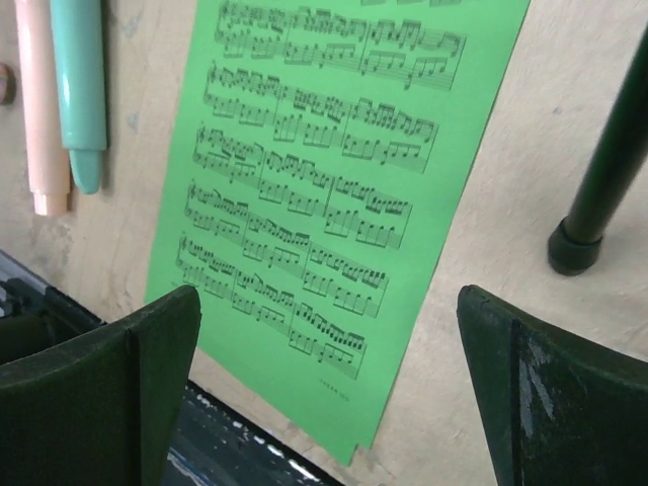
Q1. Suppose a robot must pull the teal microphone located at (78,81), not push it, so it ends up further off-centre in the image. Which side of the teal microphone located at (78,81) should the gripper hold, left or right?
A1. Left.

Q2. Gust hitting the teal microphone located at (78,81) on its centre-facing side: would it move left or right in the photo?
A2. Left.

